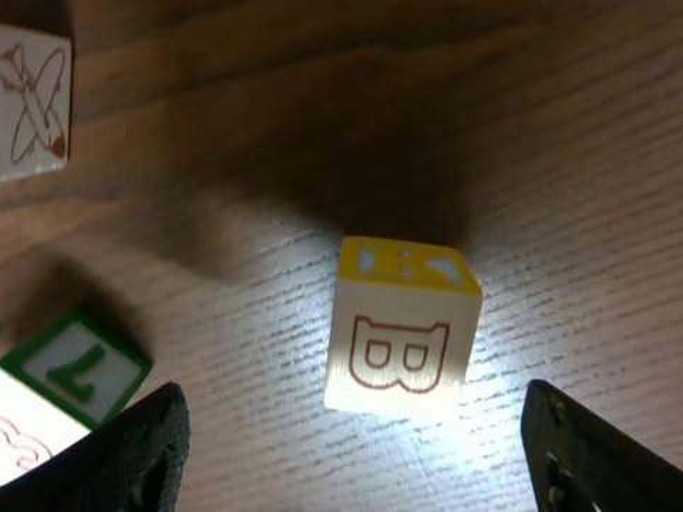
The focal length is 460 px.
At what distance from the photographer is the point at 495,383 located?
5.10 inches

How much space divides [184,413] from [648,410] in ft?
0.411

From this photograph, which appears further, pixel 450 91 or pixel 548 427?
pixel 450 91

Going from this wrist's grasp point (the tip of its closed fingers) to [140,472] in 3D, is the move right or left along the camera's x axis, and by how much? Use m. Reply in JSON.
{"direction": "left", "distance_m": 0.034}

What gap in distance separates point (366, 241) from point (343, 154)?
0.072 feet

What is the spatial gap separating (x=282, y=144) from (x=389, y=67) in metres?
0.031

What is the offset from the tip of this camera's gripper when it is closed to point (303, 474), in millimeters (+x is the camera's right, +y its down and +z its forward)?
(-13, 34, 49)

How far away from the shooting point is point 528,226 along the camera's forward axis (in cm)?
11.5

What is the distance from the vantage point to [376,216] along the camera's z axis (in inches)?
4.58

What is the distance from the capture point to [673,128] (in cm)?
10.6

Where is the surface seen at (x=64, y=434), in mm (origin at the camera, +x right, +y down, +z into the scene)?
(-64, 41, 106)

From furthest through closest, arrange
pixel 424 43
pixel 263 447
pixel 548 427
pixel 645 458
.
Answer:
pixel 263 447
pixel 424 43
pixel 548 427
pixel 645 458

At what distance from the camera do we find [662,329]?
122 mm

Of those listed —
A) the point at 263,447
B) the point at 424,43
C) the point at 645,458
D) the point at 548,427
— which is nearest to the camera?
the point at 645,458

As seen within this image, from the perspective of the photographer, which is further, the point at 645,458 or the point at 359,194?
the point at 359,194

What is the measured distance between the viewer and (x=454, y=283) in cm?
9.3

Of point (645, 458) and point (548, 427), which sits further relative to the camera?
point (548, 427)

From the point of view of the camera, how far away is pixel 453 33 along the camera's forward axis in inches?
4.02

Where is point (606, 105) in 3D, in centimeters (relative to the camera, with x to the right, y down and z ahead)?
(6.1, -3.5, 10.5)

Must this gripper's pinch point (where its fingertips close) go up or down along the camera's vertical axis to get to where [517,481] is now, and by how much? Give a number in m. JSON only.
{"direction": "down", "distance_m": 0.035}

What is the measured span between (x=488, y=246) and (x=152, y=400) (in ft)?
0.276

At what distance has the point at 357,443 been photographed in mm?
139

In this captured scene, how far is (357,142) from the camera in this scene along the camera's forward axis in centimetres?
11.1

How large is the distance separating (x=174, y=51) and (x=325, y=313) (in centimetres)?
7.4

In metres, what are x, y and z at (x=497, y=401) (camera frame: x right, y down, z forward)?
(0.045, 0.042, 0.131)

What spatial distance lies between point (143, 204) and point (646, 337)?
0.453 ft

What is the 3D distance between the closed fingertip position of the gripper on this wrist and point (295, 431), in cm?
5.0
